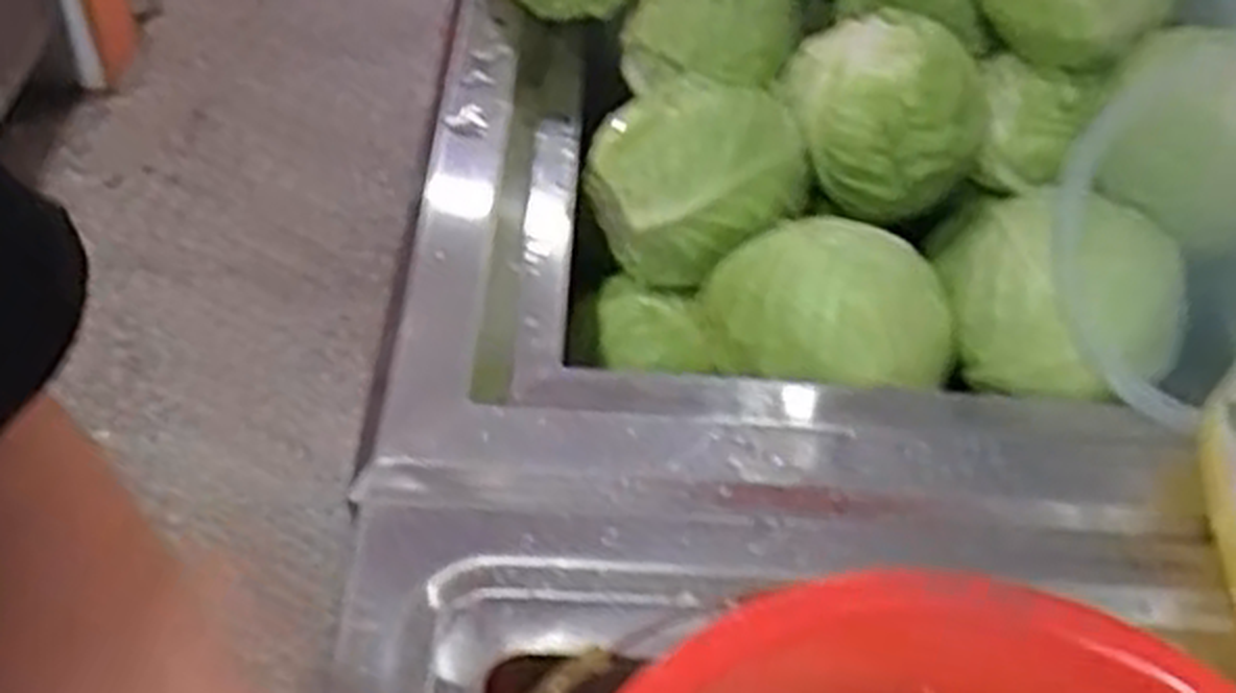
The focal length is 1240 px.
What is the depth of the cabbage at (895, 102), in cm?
82.7
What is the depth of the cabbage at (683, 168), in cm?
80.5
